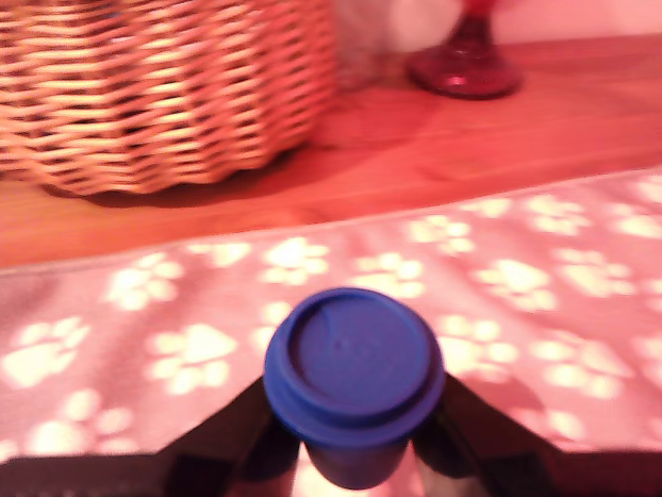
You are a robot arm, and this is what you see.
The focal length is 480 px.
Which one is closer to the lens, the surface at (75, 136) or the surface at (115, 235), in this image?

surface at (75, 136)

Which is nearer to us in this shot, the surface at (352, 428) or the surface at (13, 145)?

surface at (352, 428)

Looking at this photo, is the surface at (205, 476) or the surface at (364, 180) farther from where the picture was taken?

surface at (364, 180)

Quick one: depth of the surface at (20, 285)? Report lengths in centimetres. Roughly is fine. Leave out the unit.

21

